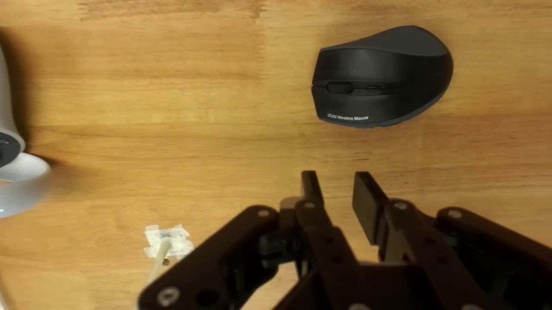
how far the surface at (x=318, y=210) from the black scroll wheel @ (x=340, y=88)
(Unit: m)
roughly 0.127 metres
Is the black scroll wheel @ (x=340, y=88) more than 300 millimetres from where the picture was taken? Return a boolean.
false
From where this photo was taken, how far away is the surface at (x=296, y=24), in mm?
roughly 233 millimetres
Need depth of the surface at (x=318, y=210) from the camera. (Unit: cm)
roughly 12.4 centimetres
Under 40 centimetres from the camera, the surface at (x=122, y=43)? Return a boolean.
true
